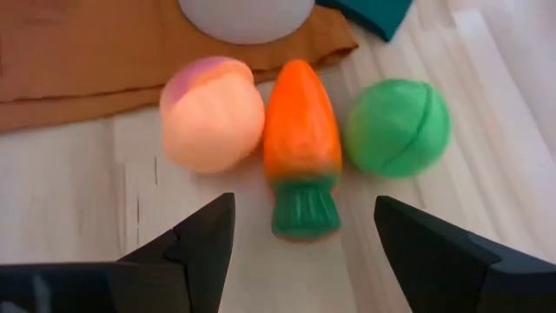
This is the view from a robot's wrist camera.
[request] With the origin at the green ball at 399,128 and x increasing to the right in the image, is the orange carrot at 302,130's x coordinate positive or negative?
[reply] negative
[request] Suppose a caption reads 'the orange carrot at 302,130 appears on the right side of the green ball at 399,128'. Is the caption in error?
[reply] yes
